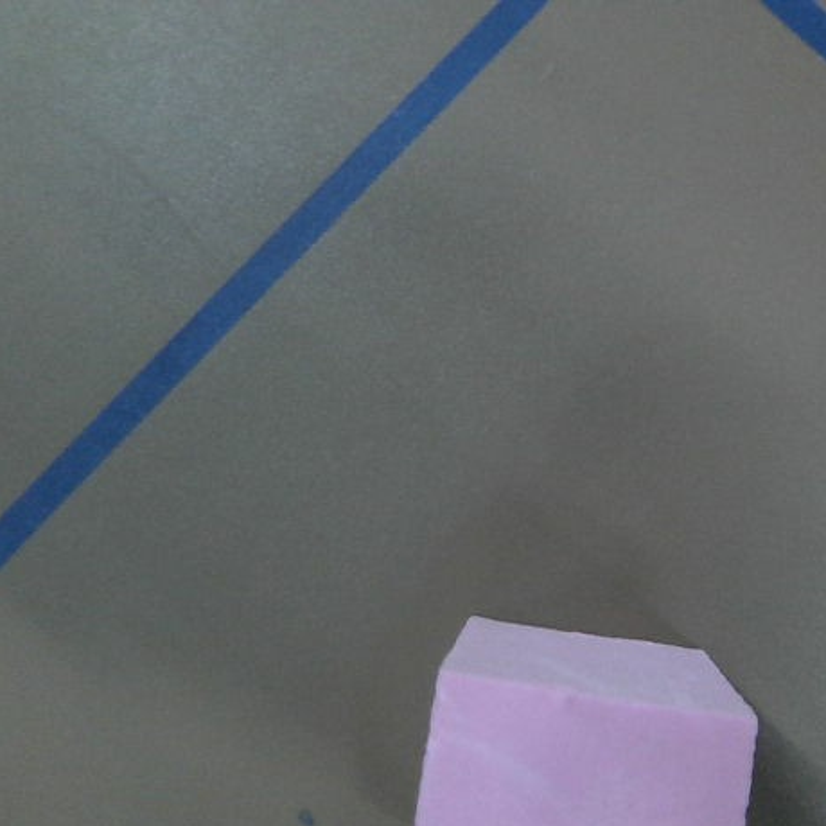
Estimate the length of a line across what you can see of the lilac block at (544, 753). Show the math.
Real size ≈ 6.2 cm
Opposite edges: (429, 737), (749, 783)
Size in pixels = √((749 − 429)² + (783 − 737)²) = 323 px
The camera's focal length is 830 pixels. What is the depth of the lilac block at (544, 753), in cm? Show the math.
Distance = focal length × real size ÷ size in pixels = 830 × 6.2 ÷ 323 = 15.9 cm
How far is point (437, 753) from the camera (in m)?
0.162
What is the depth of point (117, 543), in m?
0.229
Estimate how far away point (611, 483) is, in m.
0.224
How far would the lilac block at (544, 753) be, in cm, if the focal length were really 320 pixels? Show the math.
Distance = focal length × real size ÷ size in pixels = 320 × 6.2 ÷ 323 = 6.1 cm
